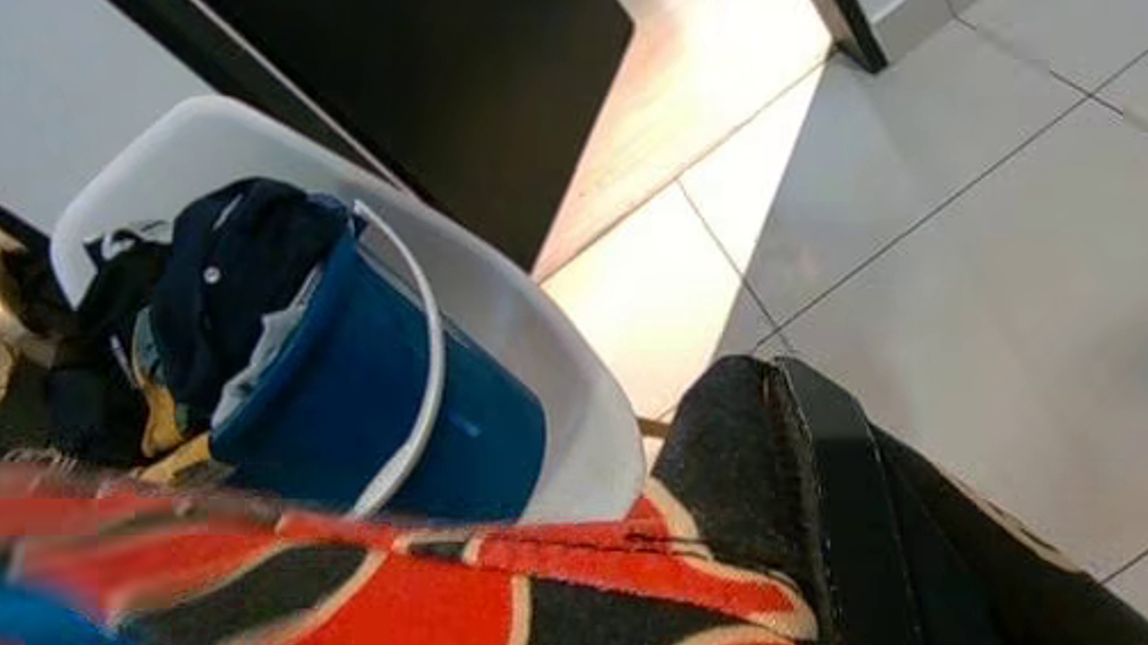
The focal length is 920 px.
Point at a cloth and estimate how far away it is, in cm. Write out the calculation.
Pixel: (250, 239)
Edge pixels: (163, 362), (288, 185)
Span in pixels = √((288 - 163)² + (362 - 185)²) = 217 px
Physical span ≈ 16.9 cm
Distance = focal length · physical span / span in pixels = 920 · 16.9 / 217 = 71.6 cm
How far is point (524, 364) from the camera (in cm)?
86.9
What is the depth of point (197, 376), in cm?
67.9
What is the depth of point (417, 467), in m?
0.732
